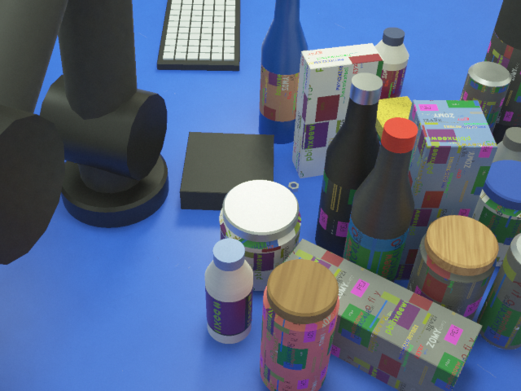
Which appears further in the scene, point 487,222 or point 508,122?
point 508,122

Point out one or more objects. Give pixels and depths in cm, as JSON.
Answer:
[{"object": "jar", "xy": [455, 264], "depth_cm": 61.9}, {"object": "bottle", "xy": [229, 292], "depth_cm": 63.4}]

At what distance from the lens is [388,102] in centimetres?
95.6

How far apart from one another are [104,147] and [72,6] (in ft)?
0.51

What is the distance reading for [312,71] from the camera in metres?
0.76

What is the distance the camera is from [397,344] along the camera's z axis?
61.9 centimetres

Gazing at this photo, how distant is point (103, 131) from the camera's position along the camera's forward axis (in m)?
0.72

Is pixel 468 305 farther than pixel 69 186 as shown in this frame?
No

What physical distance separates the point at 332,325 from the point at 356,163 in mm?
179

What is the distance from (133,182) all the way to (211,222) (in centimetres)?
10.6

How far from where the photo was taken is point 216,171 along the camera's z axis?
32.91 inches

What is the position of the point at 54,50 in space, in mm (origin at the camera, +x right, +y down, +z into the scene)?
(-334, -234, 1076)

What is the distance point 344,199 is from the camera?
712 mm

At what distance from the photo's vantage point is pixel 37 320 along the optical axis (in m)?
0.71

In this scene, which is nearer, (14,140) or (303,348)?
(14,140)

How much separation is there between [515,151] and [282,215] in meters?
0.29

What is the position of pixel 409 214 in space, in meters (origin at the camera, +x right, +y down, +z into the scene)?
(0.143, 0.018, 0.641)

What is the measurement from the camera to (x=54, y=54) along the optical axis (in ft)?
3.51
